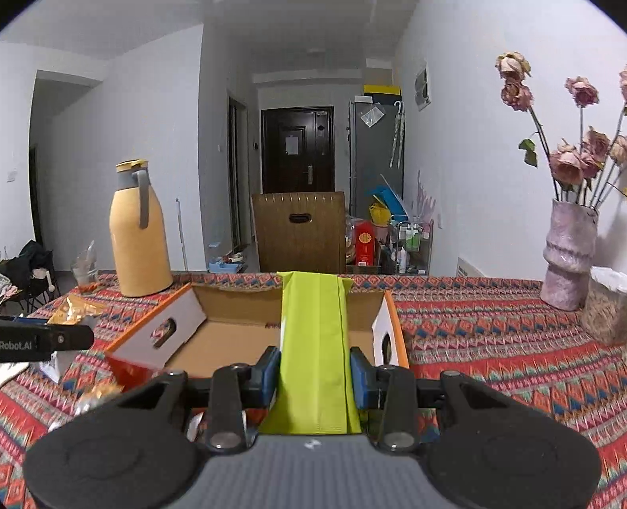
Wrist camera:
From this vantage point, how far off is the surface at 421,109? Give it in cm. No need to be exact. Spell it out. Two hundred eight centimetres.
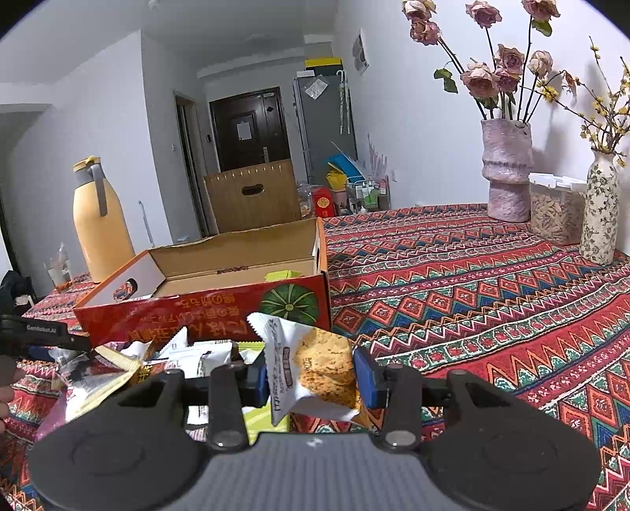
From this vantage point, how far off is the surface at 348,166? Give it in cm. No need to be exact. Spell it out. Two hundred fifty-four centimetres.
